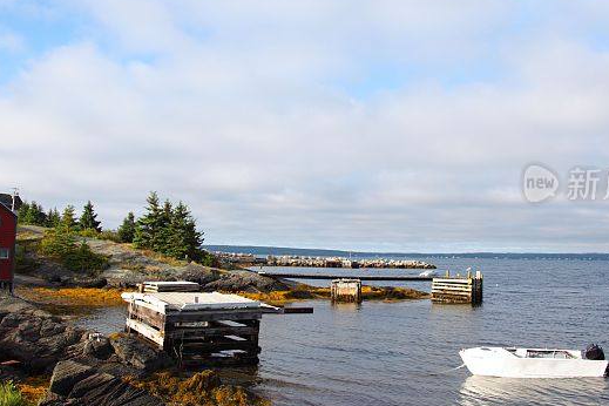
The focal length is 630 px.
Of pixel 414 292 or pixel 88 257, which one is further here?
pixel 414 292

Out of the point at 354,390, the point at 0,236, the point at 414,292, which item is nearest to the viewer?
the point at 354,390

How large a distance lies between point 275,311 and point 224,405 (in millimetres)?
8202

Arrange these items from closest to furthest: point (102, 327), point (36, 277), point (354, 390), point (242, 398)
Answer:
point (242, 398), point (354, 390), point (102, 327), point (36, 277)

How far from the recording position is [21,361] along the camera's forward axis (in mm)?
21998

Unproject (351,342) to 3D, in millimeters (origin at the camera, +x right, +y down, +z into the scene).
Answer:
(2773, 8185, 37042)

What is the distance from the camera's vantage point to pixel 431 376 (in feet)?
91.4

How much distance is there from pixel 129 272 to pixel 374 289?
2783 cm

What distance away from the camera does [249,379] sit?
24.6 metres

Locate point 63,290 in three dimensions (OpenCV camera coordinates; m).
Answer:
(-20.67, 7.51, 54.38)

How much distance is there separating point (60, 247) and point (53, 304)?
62.8 feet

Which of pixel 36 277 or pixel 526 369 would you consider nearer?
pixel 526 369

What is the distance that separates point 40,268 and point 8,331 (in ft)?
133

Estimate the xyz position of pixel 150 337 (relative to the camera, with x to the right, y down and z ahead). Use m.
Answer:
(-6.37, 5.58, 26.26)

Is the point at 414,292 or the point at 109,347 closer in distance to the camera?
the point at 109,347

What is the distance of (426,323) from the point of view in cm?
4876

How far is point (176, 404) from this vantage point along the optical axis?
19.2m

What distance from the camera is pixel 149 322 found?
86.7 ft

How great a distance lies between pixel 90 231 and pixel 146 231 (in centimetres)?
764

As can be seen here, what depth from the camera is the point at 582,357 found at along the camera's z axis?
29217 millimetres

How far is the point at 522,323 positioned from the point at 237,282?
27093mm

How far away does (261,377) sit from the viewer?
25.2 m

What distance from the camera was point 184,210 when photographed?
76.1m
